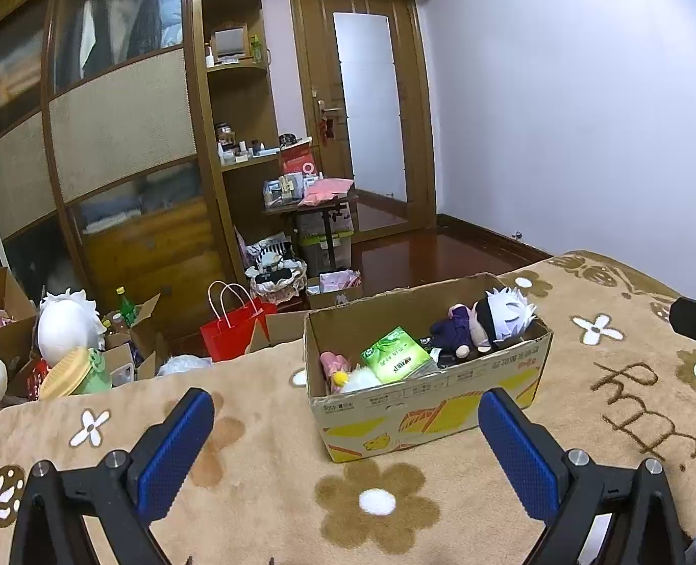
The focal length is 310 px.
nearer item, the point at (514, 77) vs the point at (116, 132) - the point at (116, 132)
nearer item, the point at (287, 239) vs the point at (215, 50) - the point at (215, 50)
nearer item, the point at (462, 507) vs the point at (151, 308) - the point at (462, 507)
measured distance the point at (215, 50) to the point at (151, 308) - 114.3 centimetres
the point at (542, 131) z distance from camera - 128.7 centimetres
